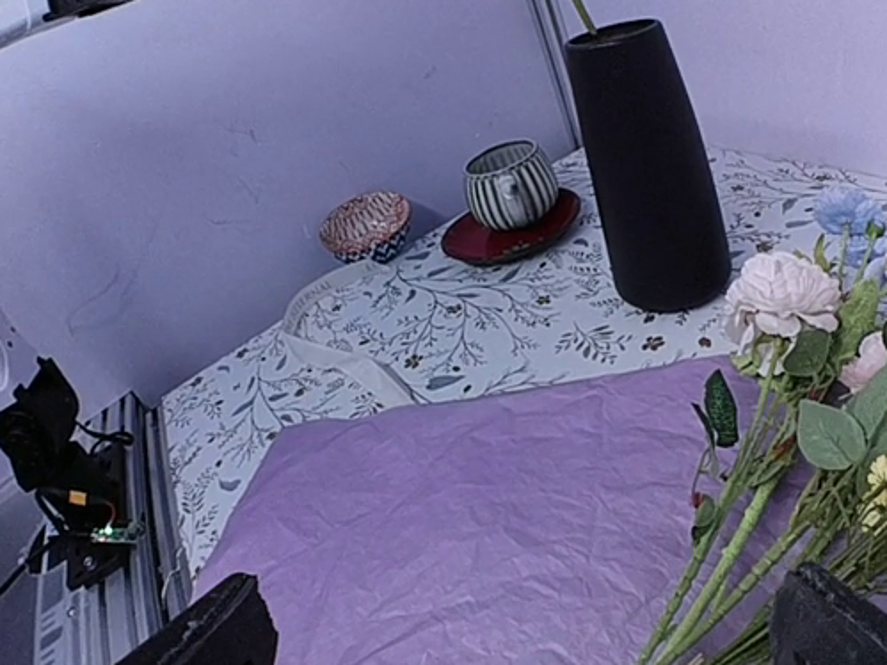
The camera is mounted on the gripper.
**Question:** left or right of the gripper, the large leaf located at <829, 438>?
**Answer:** right

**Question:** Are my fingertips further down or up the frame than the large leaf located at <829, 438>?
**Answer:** down

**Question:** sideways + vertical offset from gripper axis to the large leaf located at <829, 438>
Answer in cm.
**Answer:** right 14.7 and down 7.9

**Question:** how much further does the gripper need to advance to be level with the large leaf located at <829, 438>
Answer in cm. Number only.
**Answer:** 13.9

